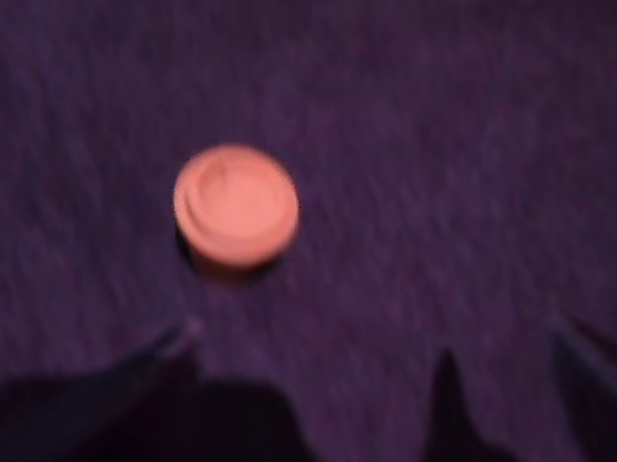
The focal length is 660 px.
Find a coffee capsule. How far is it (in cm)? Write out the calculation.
Location: (238, 206)
Opposite edges: (236, 145), (236, 271)
Size in the image = 271 - 145 = 126 px
True size ~ 3.2 cm
Depth = focal length * true size / size in the image = 660 * 3.2 / 126 = 16.8 cm
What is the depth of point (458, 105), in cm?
24.0
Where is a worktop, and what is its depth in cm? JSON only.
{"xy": [533, 57], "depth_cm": 26.5}
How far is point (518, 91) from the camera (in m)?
0.25
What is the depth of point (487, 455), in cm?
18.0
